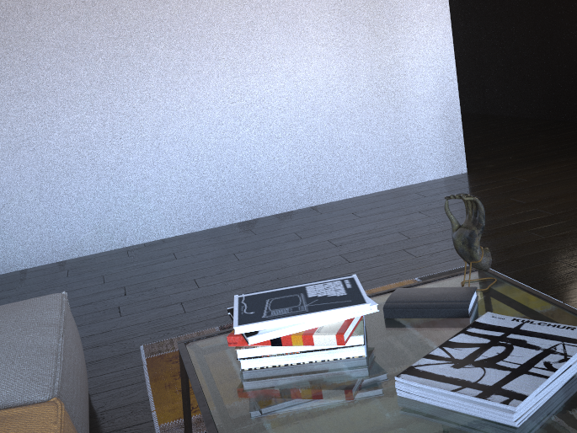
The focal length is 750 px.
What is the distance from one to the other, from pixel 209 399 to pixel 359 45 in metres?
3.58

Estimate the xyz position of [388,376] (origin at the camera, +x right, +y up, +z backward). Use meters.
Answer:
(0.18, -0.28, -1.33)

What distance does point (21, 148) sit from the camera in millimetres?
4197

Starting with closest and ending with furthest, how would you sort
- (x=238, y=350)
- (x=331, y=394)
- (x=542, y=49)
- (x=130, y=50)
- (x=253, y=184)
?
1. (x=331, y=394)
2. (x=238, y=350)
3. (x=130, y=50)
4. (x=253, y=184)
5. (x=542, y=49)

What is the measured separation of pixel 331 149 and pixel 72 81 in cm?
160

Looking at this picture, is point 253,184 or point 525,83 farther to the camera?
point 525,83

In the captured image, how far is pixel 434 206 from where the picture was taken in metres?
4.18

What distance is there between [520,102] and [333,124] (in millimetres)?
2978

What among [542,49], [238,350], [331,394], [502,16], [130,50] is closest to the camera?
[331,394]

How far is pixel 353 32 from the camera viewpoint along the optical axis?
4582mm

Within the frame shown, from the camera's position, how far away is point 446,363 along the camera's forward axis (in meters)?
1.27

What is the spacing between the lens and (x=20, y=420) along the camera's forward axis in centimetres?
147

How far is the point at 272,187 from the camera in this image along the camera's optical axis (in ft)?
15.2

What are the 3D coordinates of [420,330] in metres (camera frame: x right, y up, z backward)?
(0.27, -0.23, -1.50)

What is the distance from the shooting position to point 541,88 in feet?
21.5

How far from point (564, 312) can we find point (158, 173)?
325 centimetres

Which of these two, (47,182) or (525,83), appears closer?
(47,182)

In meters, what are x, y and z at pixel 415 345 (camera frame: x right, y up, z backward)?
(0.24, -0.25, -1.44)

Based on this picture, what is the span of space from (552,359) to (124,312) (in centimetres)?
233

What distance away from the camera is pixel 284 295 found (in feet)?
5.10

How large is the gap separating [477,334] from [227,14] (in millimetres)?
3382

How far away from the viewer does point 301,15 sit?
4.48m
